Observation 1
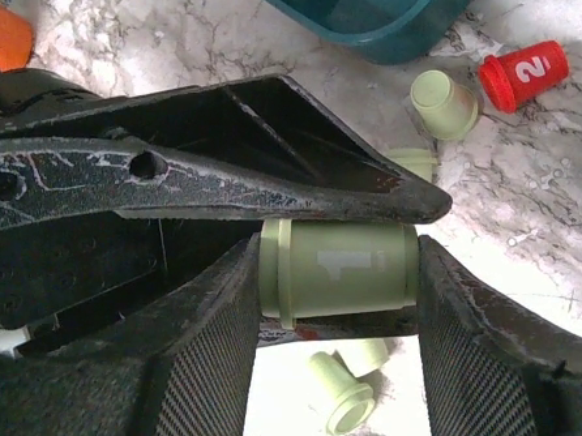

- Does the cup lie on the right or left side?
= right
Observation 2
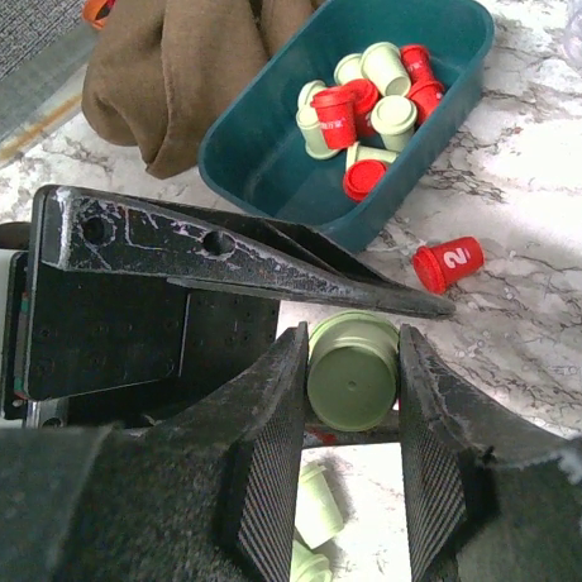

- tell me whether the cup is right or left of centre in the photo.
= right
